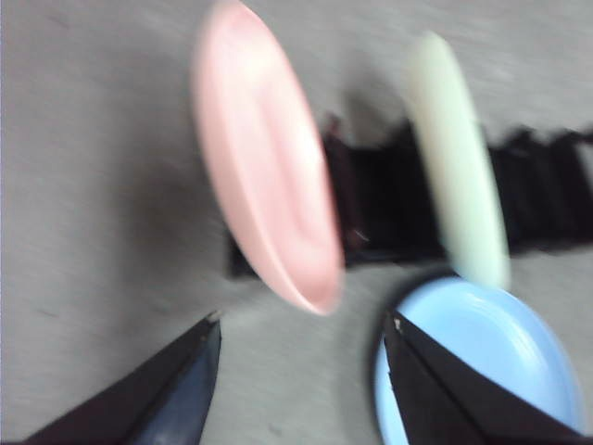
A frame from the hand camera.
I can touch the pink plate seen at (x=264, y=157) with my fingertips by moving 1 inch left, 0 inches up and 8 inches forward.
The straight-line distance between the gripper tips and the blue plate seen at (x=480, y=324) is 13 inches.
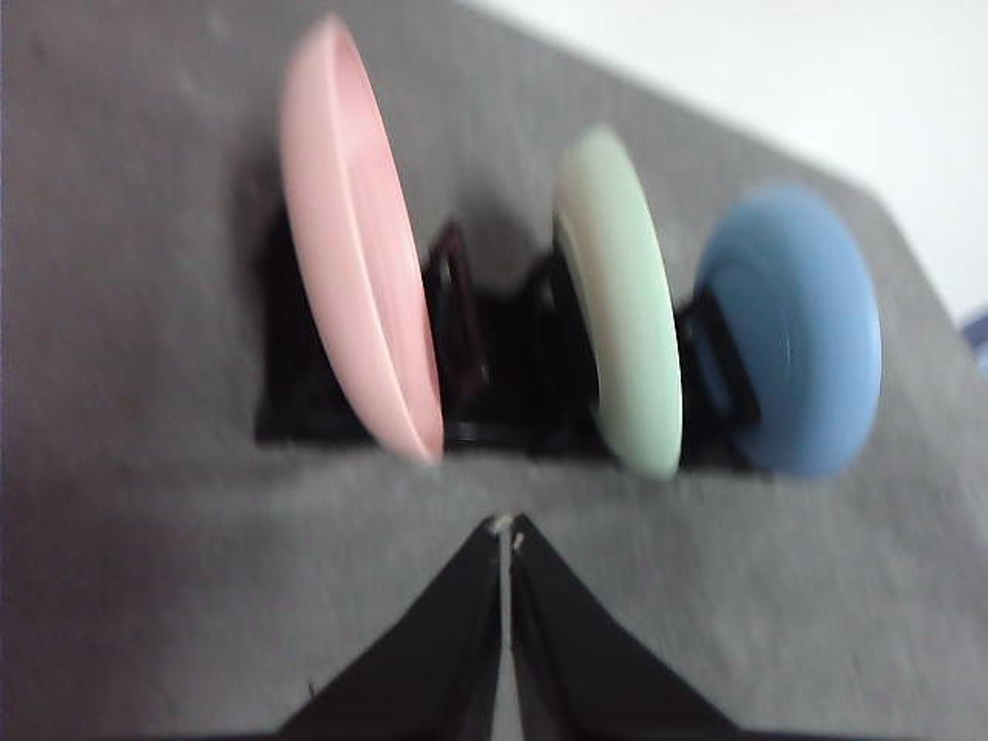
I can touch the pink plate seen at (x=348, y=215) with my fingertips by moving 2 inches left, 2 inches up and 5 inches forward.
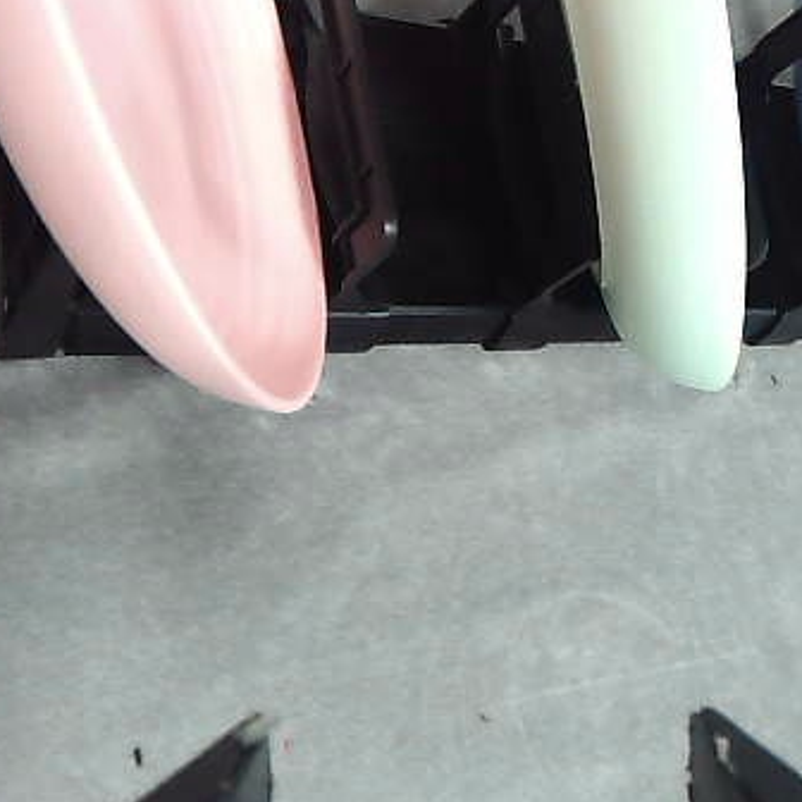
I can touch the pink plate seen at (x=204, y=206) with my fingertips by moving 3 inches left, 2 inches up and 7 inches forward.
